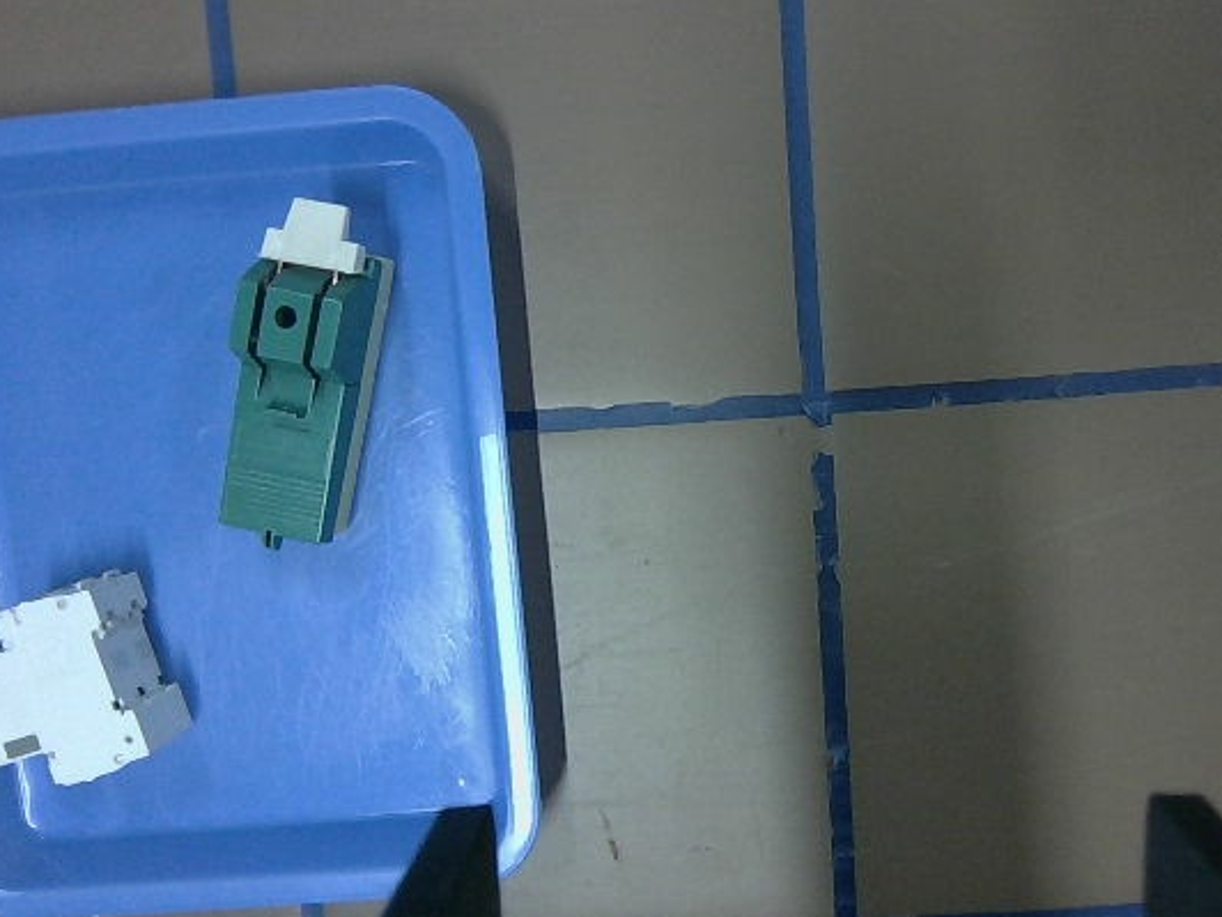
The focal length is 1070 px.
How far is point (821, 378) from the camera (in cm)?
45.4
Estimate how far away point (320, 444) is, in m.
0.427
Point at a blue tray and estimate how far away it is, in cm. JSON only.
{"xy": [347, 667], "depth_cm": 46.6}
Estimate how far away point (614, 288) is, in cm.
45.1
